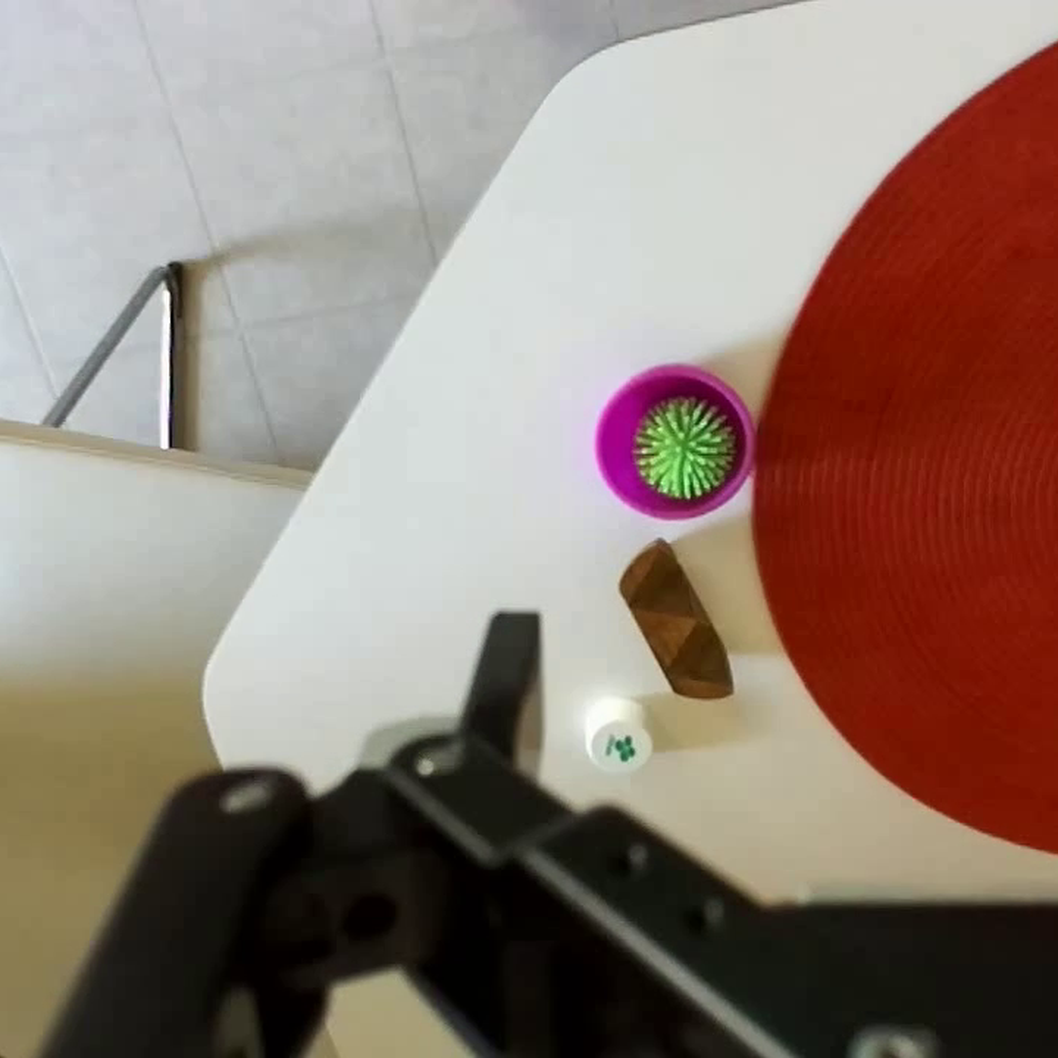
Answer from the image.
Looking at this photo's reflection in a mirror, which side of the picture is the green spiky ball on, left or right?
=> left
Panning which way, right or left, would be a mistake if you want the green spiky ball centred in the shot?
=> left
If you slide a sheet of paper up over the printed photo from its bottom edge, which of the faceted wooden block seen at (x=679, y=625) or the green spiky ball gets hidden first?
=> the faceted wooden block
